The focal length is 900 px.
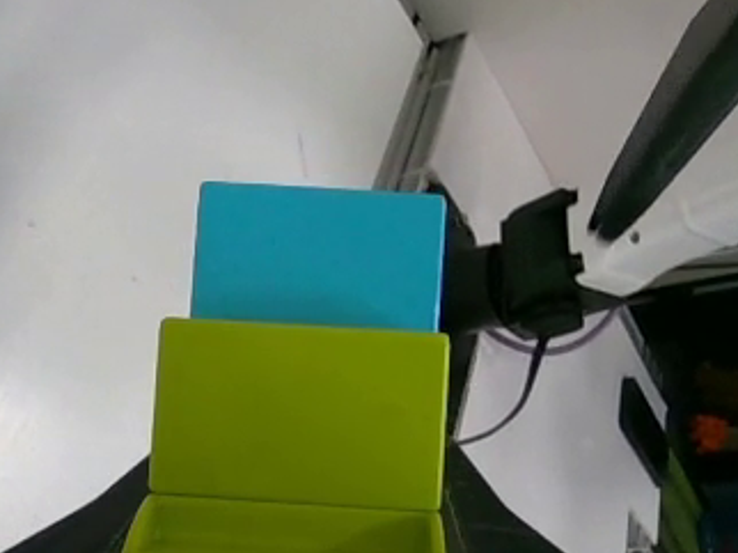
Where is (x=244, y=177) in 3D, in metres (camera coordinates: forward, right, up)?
(0.544, -0.075, 0.058)

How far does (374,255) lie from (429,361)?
2.0 centimetres

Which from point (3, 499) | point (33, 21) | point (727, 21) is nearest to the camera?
point (727, 21)

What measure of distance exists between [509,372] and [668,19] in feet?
1.079

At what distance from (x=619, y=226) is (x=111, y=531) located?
0.094 meters

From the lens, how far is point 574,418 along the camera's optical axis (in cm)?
92.1

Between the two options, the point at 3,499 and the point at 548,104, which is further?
the point at 548,104

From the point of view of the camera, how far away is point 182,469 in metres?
0.095

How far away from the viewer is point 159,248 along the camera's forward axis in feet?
1.542

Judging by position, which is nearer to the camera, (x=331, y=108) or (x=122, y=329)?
(x=122, y=329)

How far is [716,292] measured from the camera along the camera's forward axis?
4324 millimetres

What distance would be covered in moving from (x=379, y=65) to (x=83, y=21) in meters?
0.302

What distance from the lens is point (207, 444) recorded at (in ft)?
0.314

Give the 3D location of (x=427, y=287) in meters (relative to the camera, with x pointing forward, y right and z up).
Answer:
(0.114, 0.007, -0.002)

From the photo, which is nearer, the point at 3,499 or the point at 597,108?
the point at 3,499

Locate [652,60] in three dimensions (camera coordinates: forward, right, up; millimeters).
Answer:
(826, 250, 190)

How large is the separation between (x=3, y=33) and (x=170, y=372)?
0.368 m

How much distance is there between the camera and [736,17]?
0.455 feet

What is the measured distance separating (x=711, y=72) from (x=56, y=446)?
0.331 m

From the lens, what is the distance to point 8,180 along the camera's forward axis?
1.305 ft

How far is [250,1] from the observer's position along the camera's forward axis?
585mm

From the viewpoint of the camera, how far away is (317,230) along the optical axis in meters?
0.115

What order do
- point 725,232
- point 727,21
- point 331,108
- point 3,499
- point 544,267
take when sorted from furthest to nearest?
point 331,108, point 544,267, point 725,232, point 3,499, point 727,21
